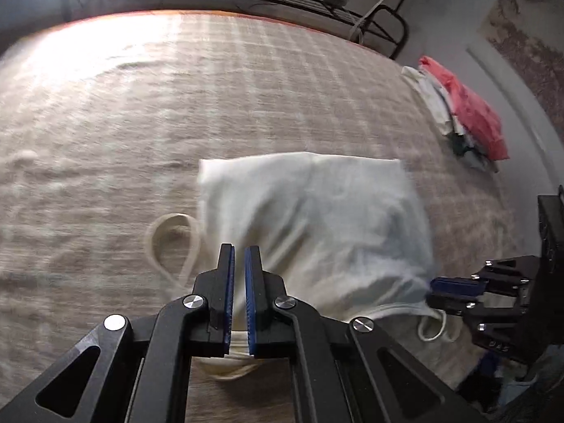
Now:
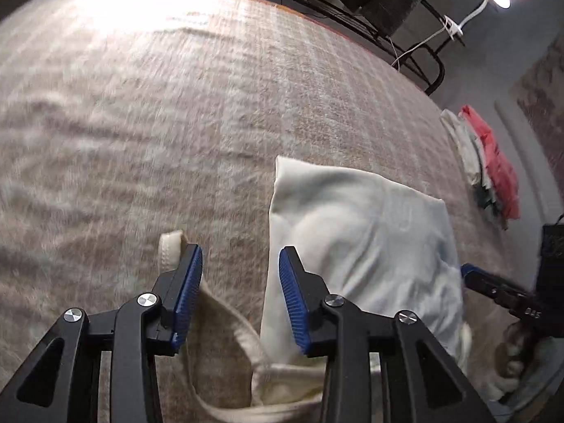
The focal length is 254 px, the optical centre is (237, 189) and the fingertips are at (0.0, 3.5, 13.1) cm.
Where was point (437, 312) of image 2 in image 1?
[397, 275]
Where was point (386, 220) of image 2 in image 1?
[315, 192]
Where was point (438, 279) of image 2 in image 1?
[393, 239]
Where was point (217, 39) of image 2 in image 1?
[150, 66]
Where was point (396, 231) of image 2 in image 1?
[328, 200]
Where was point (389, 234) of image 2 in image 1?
[320, 205]
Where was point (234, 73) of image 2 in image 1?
[165, 94]
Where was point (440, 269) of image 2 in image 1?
[395, 228]
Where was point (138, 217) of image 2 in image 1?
[98, 231]
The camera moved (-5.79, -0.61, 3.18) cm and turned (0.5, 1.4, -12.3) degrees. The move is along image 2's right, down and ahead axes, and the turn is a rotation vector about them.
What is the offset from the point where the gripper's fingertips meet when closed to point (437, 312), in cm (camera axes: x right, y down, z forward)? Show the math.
In image 1: (397, 275)
Lens distortion: too large to triangulate
Estimated depth ≈ 15.7 cm
Right of the camera ≈ 18.4 cm
Down from the camera ≈ 11.4 cm
Offset = (right, down, depth) - fingertips = (18.4, 11.4, 15.7) - (0.0, 3.5, 13.1) = (18.4, 7.9, 2.6) cm
If I closed now, would that point be between the fingertips? no
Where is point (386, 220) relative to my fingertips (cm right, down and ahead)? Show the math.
In image 1: (315, 192)
Lens distortion: too large to triangulate
Estimated depth ≈ 18.0 cm
Right of the camera ≈ 12.1 cm
Down from the camera ≈ 2.5 cm
Offset = (right, down, depth) - fingertips = (12.1, 2.5, 18.0) - (0.0, 3.5, 13.1) = (12.1, -1.0, 4.9) cm
If I closed now, would that point be between the fingertips? no
